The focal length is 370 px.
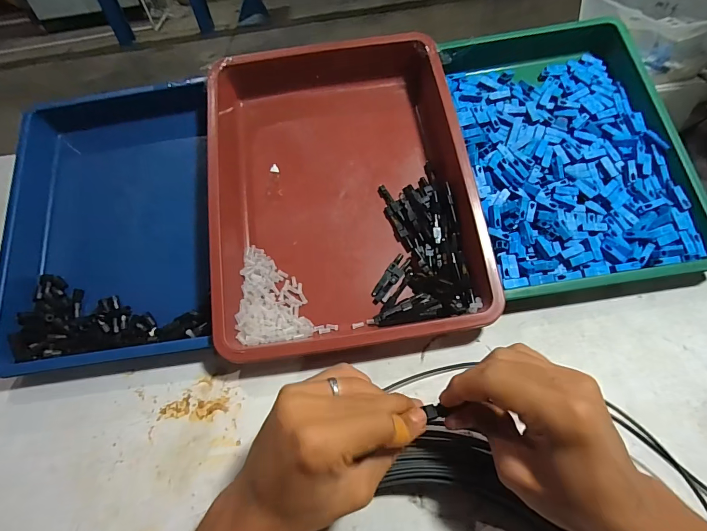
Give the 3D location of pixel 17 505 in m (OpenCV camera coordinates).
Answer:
(-0.278, 0.199, 0.306)

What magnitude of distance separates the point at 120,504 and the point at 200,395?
96mm

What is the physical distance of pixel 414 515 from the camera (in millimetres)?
269

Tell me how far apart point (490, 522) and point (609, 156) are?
386 millimetres

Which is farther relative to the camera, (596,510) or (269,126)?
(269,126)

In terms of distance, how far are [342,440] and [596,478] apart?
0.131 metres

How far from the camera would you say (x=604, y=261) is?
14.55 inches

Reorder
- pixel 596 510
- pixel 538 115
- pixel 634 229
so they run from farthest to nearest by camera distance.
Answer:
pixel 538 115, pixel 634 229, pixel 596 510

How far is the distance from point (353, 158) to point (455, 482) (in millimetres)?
341

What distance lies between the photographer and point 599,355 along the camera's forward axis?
13.30 inches

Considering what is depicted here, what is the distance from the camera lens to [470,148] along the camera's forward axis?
0.413 m

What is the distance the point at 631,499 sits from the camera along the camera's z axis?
19.8cm

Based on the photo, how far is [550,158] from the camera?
412 millimetres

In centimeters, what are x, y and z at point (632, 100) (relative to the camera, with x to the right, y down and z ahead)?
(32.3, -19.0, 42.8)

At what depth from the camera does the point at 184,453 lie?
314mm

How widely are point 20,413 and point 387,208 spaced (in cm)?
41.6

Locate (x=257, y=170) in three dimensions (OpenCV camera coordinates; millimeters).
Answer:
(-113, -112, 437)

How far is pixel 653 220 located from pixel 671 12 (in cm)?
32.6

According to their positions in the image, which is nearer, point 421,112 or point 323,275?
point 323,275

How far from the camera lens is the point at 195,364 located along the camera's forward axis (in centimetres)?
37.1

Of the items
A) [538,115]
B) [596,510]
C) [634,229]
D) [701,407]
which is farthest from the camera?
[538,115]

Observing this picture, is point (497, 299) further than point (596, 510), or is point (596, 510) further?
point (497, 299)

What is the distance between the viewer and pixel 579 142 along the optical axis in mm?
416
